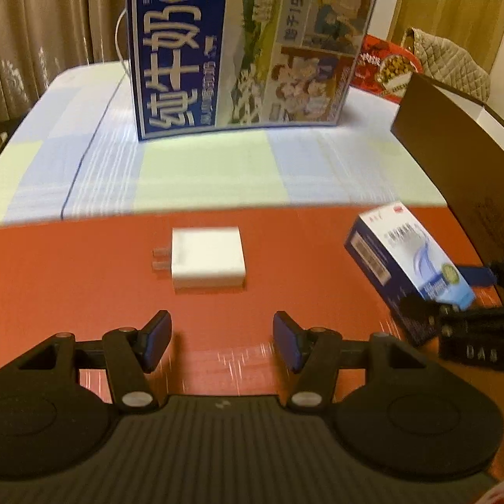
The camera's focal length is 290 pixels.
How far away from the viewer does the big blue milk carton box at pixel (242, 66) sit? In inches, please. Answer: 10.6 in
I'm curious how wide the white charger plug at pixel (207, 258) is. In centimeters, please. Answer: 4.5 cm
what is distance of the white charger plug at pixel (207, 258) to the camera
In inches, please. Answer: 7.9 in
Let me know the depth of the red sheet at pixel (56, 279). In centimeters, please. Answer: 20.5 cm
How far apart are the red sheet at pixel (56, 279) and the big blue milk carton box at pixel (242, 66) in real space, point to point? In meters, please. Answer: 0.277 m
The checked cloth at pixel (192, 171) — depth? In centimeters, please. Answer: 28.8 cm
